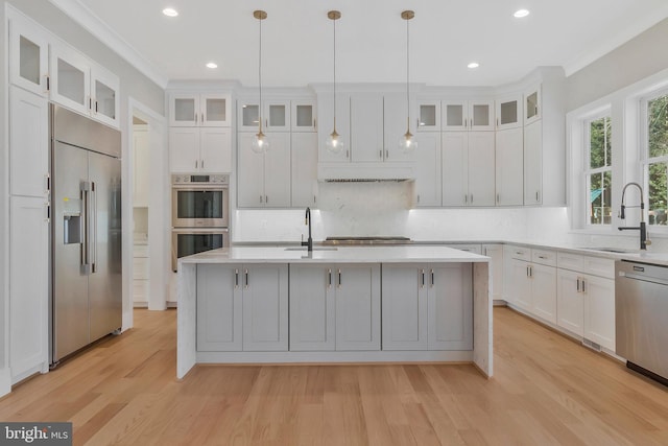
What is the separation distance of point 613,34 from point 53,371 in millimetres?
5803

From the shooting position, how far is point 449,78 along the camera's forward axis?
4934 mm

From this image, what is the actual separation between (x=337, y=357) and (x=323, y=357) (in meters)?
0.12

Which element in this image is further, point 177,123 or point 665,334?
point 177,123

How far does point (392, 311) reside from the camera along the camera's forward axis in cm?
308

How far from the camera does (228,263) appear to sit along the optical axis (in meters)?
2.99

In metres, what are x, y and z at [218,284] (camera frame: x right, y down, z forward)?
(-0.93, 0.50, 3.06)

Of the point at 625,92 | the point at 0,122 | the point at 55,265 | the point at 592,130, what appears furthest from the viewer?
the point at 592,130

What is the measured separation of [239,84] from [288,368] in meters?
3.75

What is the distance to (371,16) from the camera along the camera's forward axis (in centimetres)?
341

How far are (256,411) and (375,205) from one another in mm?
3754

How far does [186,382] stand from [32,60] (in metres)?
2.64

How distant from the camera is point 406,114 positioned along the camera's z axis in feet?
16.8

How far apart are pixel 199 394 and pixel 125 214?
2349mm

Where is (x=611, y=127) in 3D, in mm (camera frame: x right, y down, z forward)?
(2878, -986, 3951)

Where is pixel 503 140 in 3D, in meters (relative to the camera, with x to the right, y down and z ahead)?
(2.32, -1.13, 5.21)

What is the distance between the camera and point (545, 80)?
4.66 metres

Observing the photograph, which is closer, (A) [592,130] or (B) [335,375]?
(B) [335,375]

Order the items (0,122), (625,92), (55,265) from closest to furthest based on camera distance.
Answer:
(0,122)
(55,265)
(625,92)

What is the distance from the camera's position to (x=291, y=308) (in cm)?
306

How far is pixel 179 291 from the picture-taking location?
9.16 ft

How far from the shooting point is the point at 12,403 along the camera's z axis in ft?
7.93

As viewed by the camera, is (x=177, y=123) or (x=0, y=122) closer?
(x=0, y=122)
